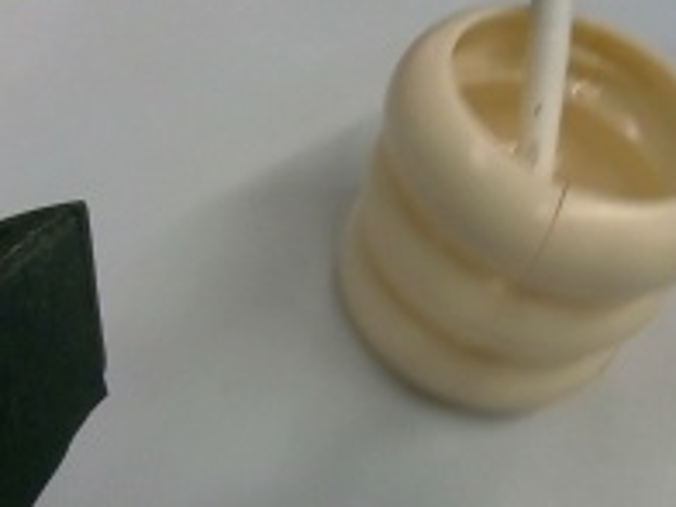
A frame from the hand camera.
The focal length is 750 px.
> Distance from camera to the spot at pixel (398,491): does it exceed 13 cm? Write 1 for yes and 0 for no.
1
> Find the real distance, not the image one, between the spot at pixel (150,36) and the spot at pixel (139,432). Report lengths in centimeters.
About 18.1 cm
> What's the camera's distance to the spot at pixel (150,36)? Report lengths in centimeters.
About 32.7 cm
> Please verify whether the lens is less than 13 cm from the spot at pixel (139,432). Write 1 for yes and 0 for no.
0
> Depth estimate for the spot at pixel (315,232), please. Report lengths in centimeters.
About 28.0 cm
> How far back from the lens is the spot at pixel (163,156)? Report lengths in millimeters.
About 288 mm
